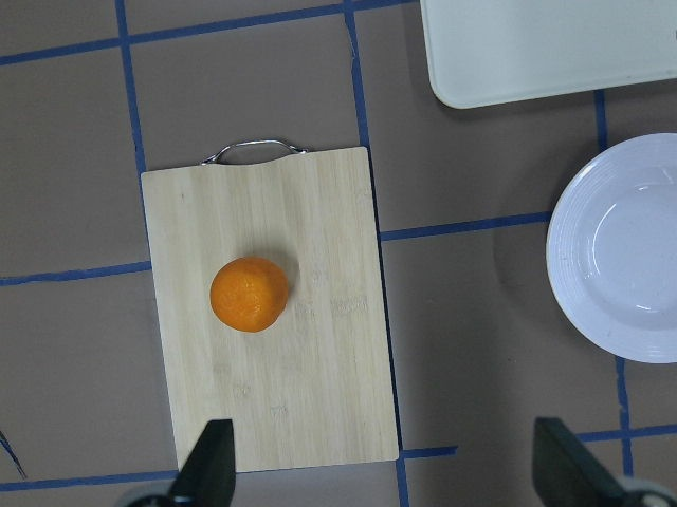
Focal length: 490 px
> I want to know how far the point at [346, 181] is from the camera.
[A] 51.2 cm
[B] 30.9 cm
A
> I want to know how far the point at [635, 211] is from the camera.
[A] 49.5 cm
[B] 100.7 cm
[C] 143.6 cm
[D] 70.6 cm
A
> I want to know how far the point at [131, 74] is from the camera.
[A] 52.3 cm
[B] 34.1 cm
A
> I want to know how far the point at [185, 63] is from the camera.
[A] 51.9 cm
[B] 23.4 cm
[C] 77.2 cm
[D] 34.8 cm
A
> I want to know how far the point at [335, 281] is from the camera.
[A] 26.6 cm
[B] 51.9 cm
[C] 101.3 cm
B
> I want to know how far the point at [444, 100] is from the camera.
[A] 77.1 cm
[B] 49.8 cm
B
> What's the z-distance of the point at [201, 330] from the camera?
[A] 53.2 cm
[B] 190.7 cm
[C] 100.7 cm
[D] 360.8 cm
A
